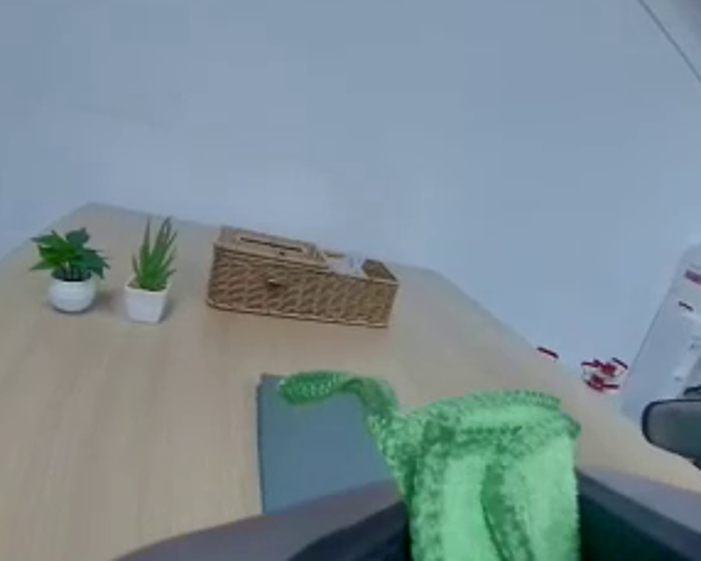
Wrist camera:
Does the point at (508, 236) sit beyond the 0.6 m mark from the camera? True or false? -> True
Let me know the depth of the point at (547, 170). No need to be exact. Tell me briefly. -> About 1.3 m from the camera.
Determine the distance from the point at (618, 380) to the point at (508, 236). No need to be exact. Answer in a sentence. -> My estimate is 0.9 m.
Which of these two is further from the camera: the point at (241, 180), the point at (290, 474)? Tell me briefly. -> Looks like the point at (241, 180).
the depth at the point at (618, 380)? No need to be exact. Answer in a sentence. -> Its depth is about 1.4 m.
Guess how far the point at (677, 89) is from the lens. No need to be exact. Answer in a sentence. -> That's 1.2 m.
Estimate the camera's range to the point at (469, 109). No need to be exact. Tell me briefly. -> Estimated at 1.1 m.
